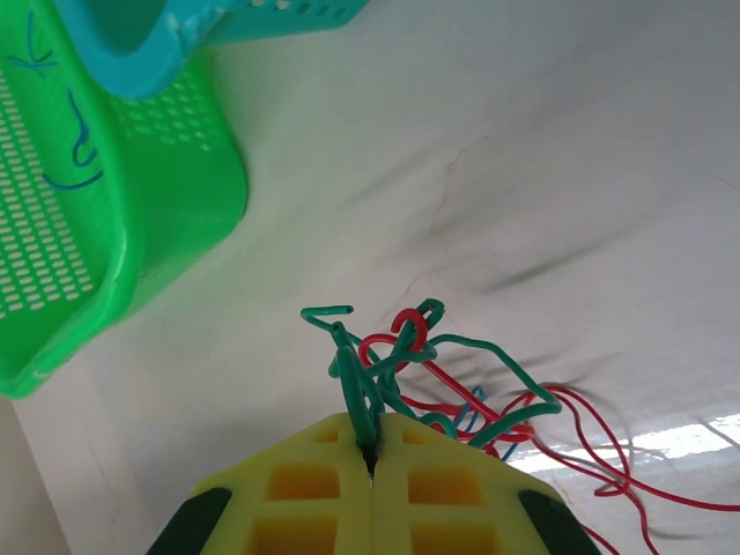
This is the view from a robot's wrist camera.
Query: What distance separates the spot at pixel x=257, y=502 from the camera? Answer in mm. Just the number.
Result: 61
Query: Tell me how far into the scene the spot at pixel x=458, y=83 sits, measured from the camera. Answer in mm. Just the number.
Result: 185
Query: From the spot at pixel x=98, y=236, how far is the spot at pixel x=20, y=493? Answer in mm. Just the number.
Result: 480
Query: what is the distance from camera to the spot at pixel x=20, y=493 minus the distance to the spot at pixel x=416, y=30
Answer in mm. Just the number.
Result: 421
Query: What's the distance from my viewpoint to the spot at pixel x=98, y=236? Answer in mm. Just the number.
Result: 366
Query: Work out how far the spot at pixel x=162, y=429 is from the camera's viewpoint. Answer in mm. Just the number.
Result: 385
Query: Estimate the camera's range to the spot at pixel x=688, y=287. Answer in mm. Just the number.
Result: 154
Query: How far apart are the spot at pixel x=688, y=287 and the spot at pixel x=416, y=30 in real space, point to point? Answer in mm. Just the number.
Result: 144
